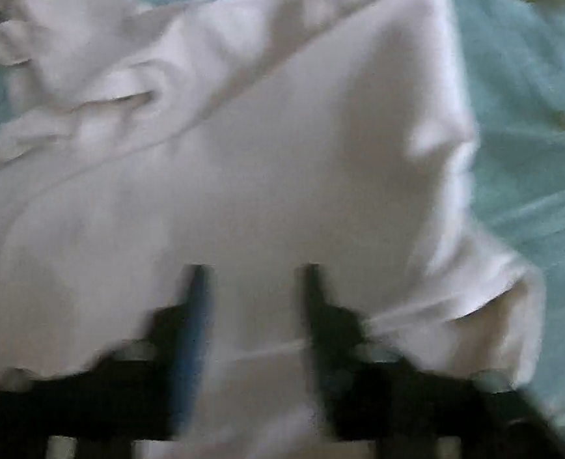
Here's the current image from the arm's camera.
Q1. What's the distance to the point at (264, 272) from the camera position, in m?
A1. 0.204 m

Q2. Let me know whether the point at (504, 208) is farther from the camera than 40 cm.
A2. No

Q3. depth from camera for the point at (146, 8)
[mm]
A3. 318 mm

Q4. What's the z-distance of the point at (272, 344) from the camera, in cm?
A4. 18.2 cm

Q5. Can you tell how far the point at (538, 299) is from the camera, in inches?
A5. 5.1 in

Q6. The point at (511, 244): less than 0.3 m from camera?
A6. Yes

